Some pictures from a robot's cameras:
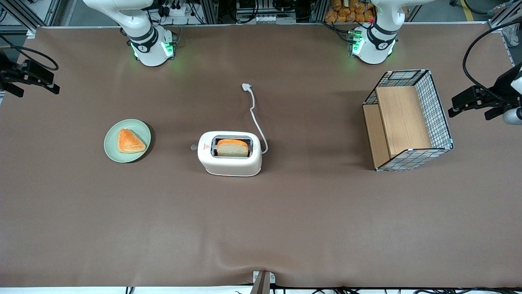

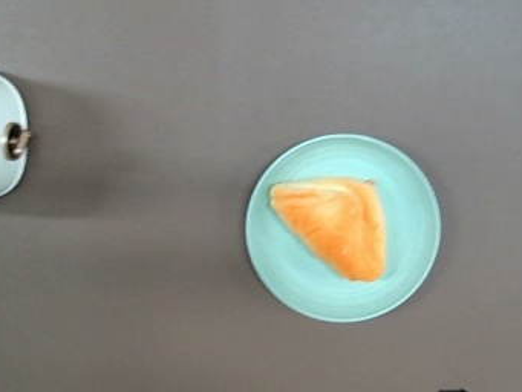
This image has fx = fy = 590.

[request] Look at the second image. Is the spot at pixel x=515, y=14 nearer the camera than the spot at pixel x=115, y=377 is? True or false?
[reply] true
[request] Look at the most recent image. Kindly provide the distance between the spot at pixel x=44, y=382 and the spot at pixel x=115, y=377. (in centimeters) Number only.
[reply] 8.3
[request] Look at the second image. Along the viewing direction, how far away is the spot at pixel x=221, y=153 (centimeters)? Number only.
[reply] 62.9
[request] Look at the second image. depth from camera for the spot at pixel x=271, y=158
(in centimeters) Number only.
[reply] 62.3
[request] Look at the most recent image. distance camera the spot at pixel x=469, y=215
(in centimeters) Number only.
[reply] 60.9
